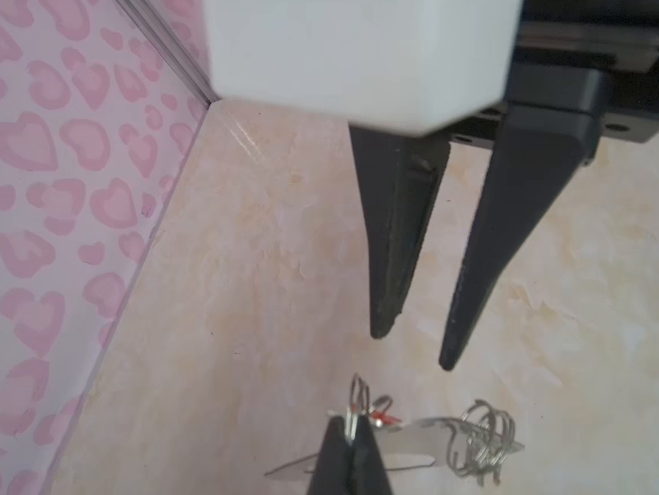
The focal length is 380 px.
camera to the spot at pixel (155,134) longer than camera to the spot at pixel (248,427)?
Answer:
yes
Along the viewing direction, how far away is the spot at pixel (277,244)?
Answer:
47.8 cm
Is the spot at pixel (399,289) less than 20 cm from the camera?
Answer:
yes
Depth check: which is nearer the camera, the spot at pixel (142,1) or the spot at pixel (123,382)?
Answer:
the spot at pixel (123,382)
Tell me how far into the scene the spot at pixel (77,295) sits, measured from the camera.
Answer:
53.2 cm
